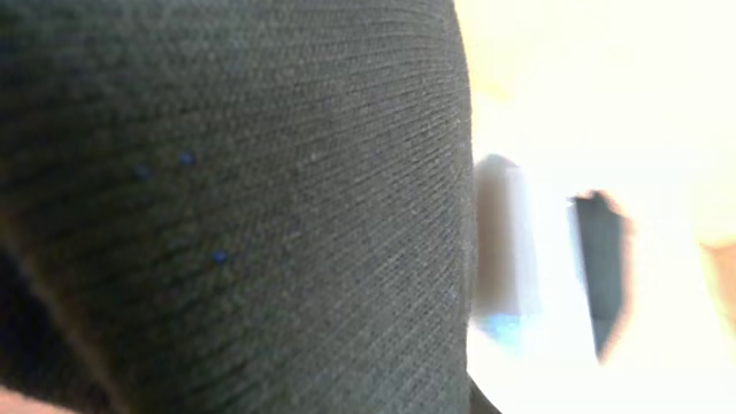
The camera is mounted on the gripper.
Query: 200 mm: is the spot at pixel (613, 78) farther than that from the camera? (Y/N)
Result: Y.
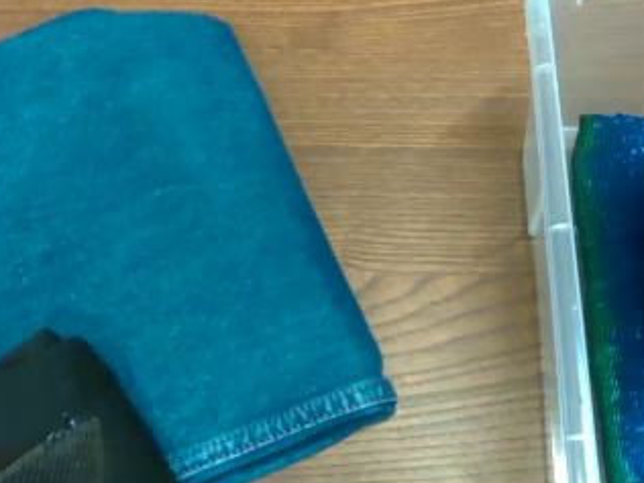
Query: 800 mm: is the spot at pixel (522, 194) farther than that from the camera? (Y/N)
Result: N.
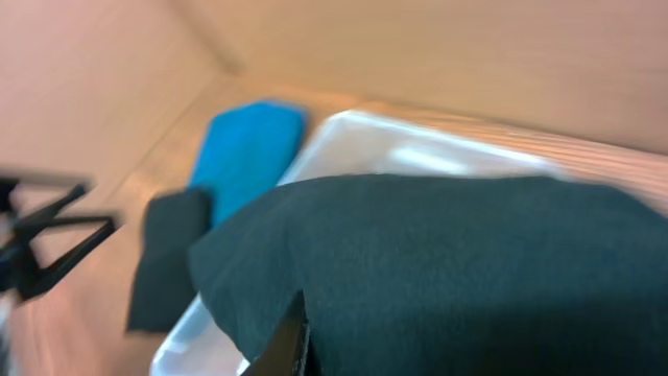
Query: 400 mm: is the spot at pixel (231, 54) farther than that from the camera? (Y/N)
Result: Y.
